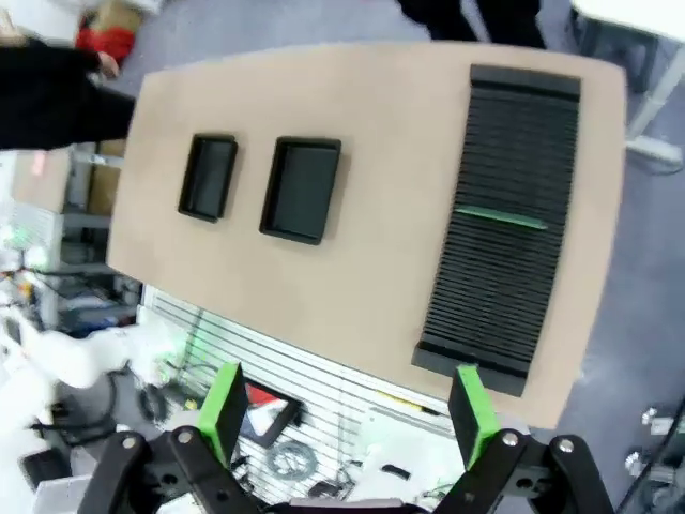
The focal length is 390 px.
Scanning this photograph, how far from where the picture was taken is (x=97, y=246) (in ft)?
7.379

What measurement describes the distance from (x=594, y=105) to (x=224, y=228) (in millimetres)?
737

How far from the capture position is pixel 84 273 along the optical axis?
1.756m

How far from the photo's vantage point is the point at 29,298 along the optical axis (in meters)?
1.594

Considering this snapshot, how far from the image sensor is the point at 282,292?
72.6cm

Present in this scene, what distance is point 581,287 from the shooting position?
0.501 meters

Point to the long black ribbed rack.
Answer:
(503,214)

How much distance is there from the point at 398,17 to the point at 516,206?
133.1cm

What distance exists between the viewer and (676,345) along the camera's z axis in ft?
3.532

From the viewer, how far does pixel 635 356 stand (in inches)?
45.26

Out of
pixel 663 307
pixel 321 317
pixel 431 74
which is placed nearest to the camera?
pixel 431 74

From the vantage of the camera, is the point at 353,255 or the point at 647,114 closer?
the point at 353,255

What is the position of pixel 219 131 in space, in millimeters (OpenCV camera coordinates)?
(-284, -305, 799)

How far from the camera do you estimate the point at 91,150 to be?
198.7cm

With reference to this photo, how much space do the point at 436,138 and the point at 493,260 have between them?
0.218m

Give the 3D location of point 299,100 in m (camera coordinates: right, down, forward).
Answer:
(-0.092, -0.326, 0.705)

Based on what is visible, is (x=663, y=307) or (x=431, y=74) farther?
(x=663, y=307)

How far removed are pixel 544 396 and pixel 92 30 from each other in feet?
11.571
